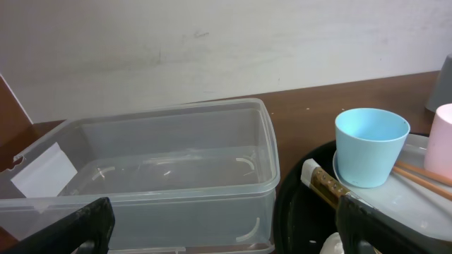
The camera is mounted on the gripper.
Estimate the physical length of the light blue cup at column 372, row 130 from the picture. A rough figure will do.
Roughly 10 cm.
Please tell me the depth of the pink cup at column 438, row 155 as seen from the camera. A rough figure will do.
The camera is 27 cm from the pink cup at column 438, row 155.
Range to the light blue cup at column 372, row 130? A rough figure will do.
It's 30 cm away.
